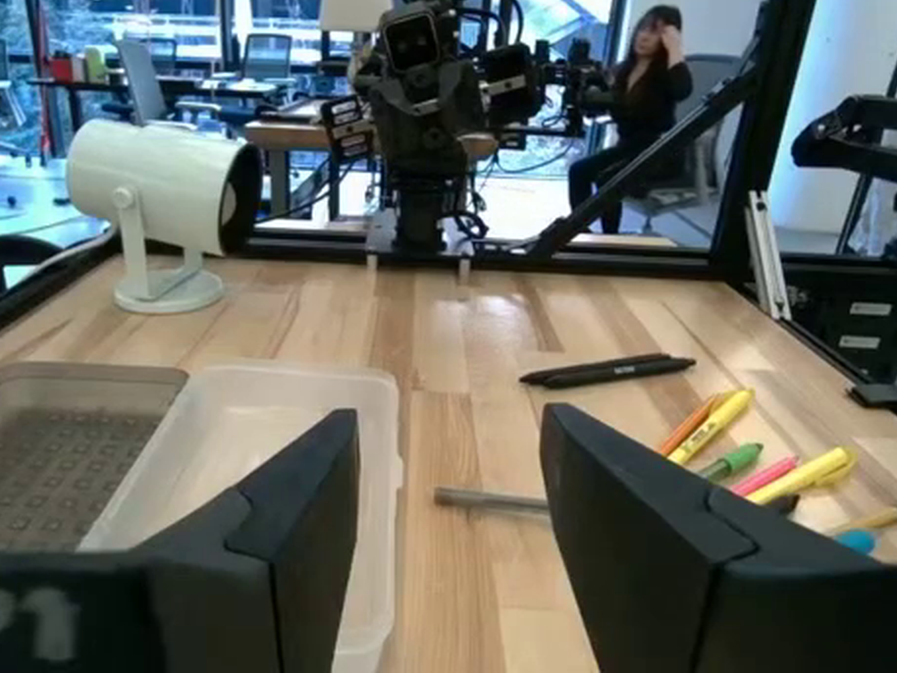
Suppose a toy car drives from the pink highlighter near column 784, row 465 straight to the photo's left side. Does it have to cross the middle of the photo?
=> yes
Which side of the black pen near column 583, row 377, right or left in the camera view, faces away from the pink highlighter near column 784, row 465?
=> left
